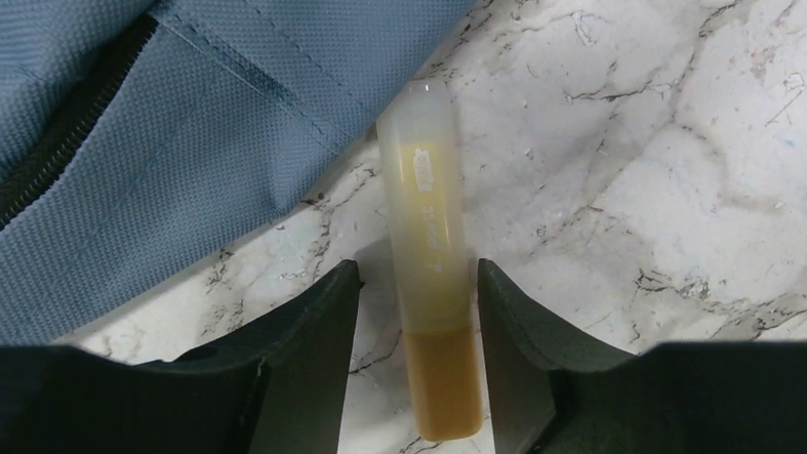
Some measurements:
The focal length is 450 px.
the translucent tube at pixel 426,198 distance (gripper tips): 1 in
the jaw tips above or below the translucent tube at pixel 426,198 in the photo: below
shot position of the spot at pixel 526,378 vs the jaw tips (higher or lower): lower
